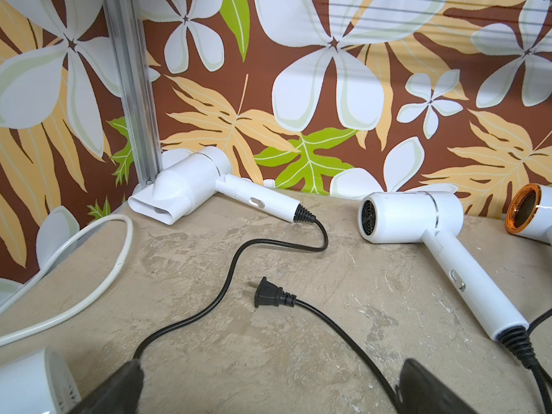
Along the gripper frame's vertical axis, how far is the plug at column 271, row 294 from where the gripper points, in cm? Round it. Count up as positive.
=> -9
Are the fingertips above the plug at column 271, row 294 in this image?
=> no
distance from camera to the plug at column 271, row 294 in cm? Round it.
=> 26
